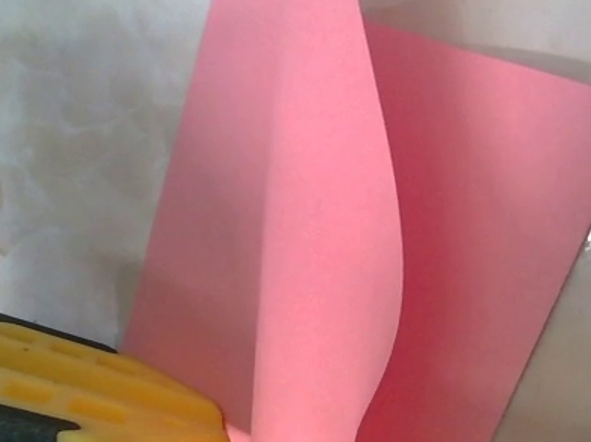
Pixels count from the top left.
How far back from the lens is the surface at 129,116?
(a) 5.2 centimetres
(b) 10.7 centimetres
(c) 15.3 centimetres
(d) 7.5 centimetres
c
How far back from the lens is the surface at 552,369?
(a) 9.2 centimetres
(b) 15.2 centimetres
a
The surface at 552,369 and the surface at 78,17: distance?
(a) 9.2 centimetres
(b) 14.5 centimetres
b
Give me the depth of the surface at 449,165.
(a) 6.1 centimetres
(b) 10.3 centimetres
(c) 3.7 centimetres
(d) 17.2 centimetres
b
